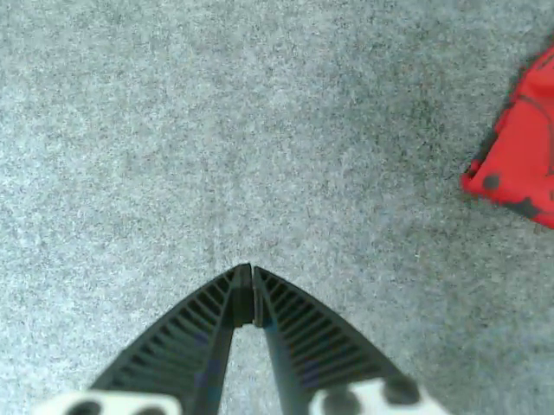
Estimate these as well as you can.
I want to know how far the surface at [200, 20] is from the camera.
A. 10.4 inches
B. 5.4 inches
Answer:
A.
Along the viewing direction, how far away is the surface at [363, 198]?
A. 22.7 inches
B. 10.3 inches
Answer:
B.
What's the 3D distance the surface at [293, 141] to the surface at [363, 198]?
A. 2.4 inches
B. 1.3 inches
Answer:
A.
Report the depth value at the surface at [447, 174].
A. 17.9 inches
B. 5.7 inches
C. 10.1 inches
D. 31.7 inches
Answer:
C.
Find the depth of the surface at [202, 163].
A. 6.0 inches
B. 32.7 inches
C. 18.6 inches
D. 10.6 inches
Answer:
D.
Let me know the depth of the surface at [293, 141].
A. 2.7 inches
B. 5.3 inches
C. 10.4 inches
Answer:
C.
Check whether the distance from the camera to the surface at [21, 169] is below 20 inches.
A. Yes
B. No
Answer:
A.
